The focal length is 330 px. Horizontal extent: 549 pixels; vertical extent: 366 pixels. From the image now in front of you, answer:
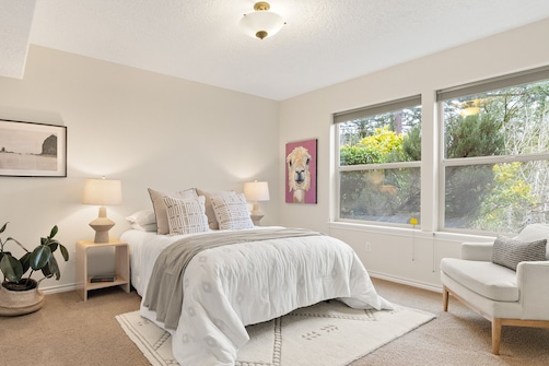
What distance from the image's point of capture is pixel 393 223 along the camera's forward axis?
416cm

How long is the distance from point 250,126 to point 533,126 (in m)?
3.25

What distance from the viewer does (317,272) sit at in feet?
8.75

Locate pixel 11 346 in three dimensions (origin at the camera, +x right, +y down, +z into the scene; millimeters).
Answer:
(-1751, 1092, 2015)

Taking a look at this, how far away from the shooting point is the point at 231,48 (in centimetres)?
341

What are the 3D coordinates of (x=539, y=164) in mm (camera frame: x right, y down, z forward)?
(2391, -161, 3209)

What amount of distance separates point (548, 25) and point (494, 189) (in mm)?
1464

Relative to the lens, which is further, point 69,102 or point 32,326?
point 69,102

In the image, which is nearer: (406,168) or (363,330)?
(363,330)

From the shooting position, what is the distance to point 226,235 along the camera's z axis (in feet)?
8.91

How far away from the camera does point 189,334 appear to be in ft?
6.26

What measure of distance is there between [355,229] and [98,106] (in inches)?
135

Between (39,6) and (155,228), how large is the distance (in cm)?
216

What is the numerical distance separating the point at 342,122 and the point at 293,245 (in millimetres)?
2603

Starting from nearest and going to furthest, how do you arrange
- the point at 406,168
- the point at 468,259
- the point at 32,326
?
1. the point at 32,326
2. the point at 468,259
3. the point at 406,168

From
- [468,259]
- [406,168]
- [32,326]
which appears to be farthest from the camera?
[406,168]

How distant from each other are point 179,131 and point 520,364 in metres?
3.83

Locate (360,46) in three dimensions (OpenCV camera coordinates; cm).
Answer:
(85, -137, 345)

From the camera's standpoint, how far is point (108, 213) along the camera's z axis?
354 centimetres

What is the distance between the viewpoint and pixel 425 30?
3.16m

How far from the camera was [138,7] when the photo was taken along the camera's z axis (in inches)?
101

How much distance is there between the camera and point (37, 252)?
247cm
